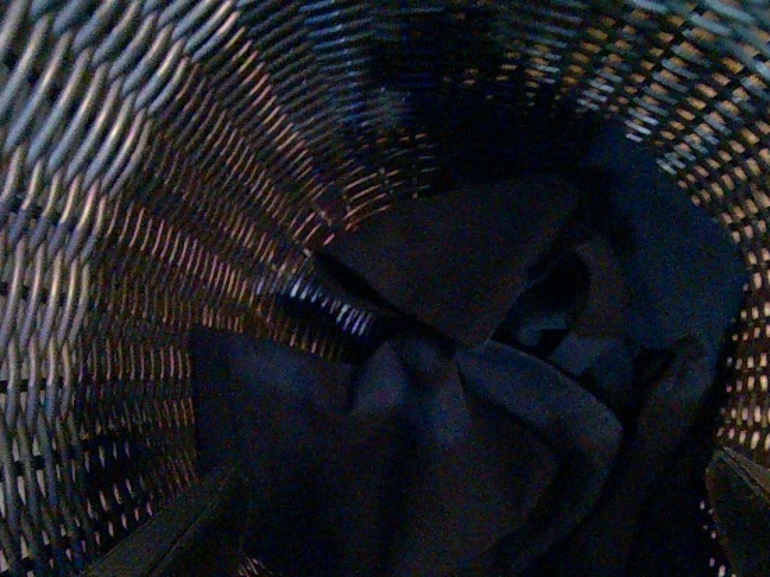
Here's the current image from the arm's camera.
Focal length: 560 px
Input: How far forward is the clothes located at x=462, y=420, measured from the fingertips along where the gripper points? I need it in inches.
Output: Still 5.6 in.
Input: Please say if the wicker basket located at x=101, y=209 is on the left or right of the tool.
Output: Left, I think.
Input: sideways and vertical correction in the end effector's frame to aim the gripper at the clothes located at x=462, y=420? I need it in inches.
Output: Shift 0.5 in to the right and 4.0 in down.
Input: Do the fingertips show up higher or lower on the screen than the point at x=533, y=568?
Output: The fingertips are higher in the photo.
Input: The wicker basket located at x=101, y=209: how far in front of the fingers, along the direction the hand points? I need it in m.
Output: 0.143 m from the fingertips.
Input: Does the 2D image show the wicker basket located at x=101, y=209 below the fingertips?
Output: No.
